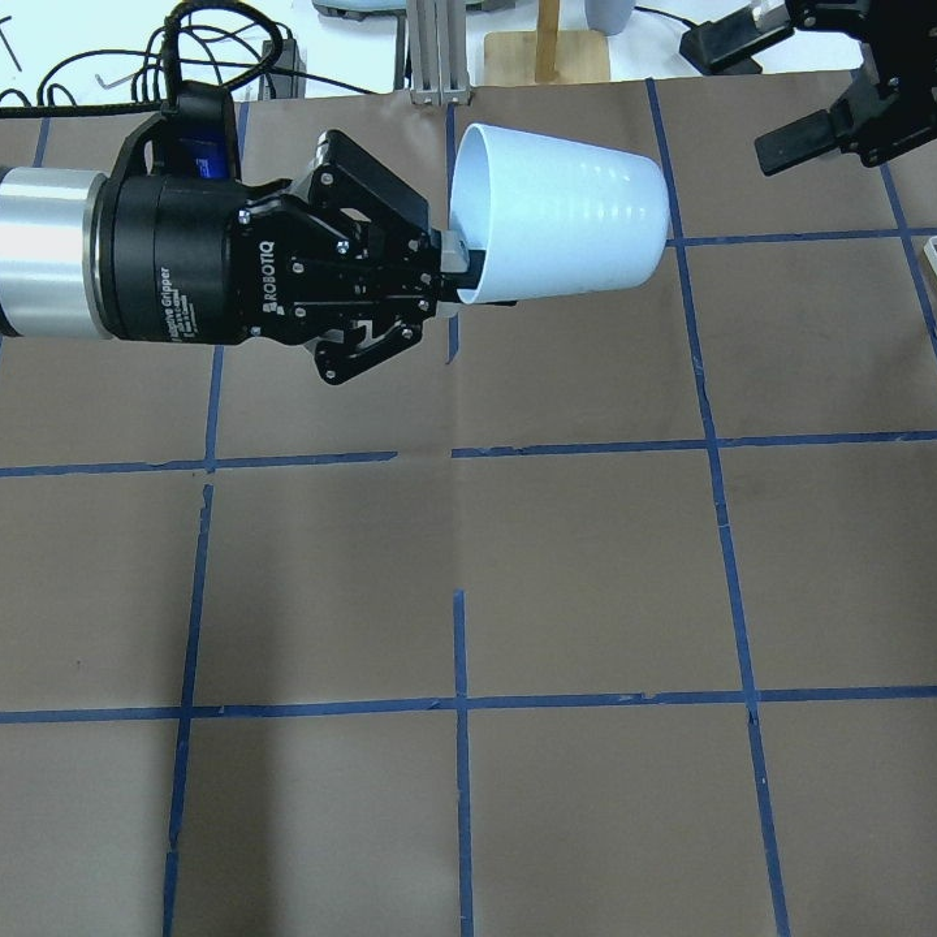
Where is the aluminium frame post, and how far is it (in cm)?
(440, 48), 99.4 cm
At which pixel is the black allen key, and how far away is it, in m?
(3, 37), 1.279 m
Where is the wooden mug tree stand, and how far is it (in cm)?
(549, 54), 114.6 cm
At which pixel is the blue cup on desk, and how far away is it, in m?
(607, 17), 1.179 m
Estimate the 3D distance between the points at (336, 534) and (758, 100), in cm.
69.6
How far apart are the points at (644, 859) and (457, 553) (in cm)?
29.8
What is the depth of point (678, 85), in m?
1.060
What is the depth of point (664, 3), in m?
1.228
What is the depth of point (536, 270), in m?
0.381
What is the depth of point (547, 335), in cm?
93.9
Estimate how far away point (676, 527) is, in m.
0.841
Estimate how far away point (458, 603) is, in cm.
82.4
